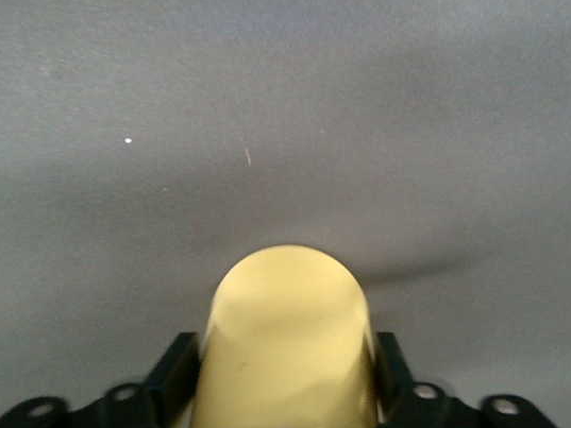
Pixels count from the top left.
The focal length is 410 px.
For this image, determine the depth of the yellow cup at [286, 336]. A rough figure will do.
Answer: The camera is 13 cm from the yellow cup at [286, 336].
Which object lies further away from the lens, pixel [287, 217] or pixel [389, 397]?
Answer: Pixel [287, 217], I'd say.
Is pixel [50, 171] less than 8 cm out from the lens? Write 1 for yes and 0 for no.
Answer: 0
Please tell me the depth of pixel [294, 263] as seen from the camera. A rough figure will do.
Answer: That's 16 cm.
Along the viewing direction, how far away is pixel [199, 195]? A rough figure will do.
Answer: Maybe 17 cm.
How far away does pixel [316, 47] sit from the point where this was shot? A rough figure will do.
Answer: It's roughly 15 cm from the lens.
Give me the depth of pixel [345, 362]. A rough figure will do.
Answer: The depth is 13 cm.
